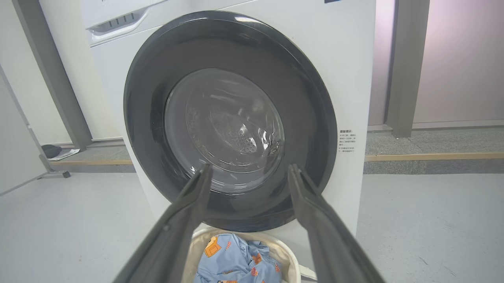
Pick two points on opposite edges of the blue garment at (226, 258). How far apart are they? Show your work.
True span ≈ 17.3 cm
Opposite edges: (201, 258), (271, 258)
Span in the image = 271 - 201 = 70 px
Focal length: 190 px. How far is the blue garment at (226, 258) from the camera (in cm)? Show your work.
Distance from the camera = focal length * true span / span in the image = 190 * 17.3 / 70 = 47.0 cm
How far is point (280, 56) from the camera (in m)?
0.32
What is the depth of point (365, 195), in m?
0.89
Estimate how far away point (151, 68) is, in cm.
40.3
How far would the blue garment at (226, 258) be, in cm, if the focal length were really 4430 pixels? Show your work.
Distance from the camera = focal length * true span / span in the image = 4430 * 17.3 / 70 = 1094.8 cm
